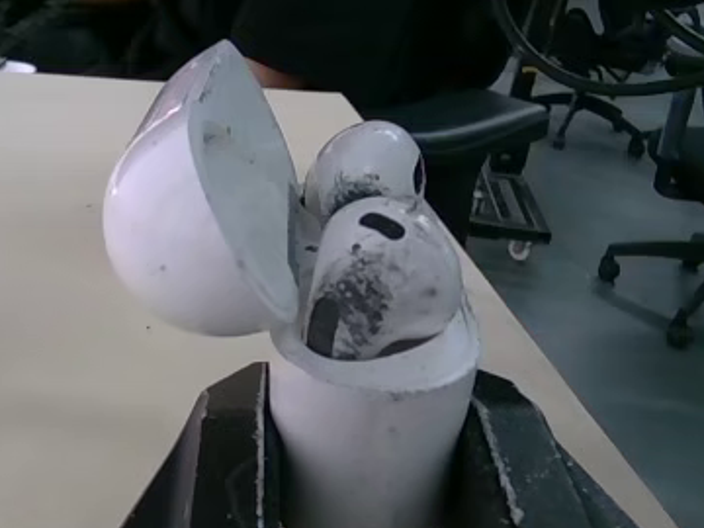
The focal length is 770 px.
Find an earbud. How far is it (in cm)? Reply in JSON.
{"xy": [386, 294], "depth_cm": 6.6}
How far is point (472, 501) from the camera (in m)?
0.070
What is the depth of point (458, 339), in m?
0.071
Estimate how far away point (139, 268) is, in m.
0.063
